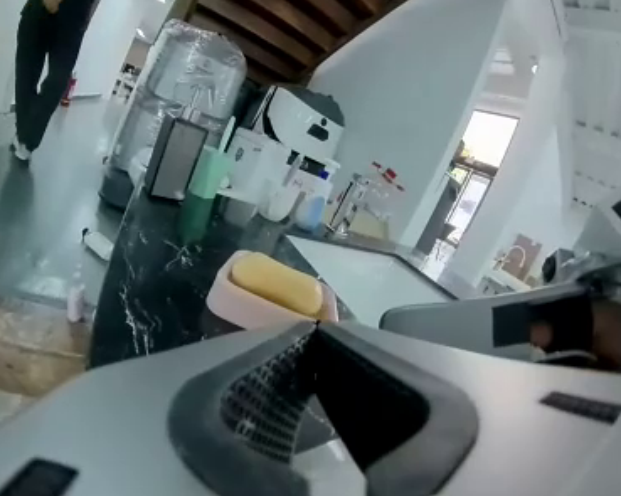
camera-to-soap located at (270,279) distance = 0.24 m.
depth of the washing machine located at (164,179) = Not in this picture.
